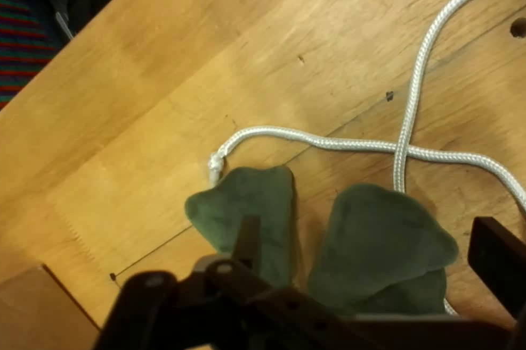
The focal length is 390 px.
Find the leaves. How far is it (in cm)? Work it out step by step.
Pixel: (379, 243)
Edge pixels: (323, 238), (446, 279)
Span in pixels = √((446 - 323)² + (279 - 238)²) = 130 px
Actual span ≈ 6.8 cm
Depth = focal length × actual span / span in pixels = 390 × 6.8 / 130 = 20.4 cm
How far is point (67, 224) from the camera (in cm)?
28.5
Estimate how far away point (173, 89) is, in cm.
24.3
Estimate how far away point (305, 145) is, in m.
0.23
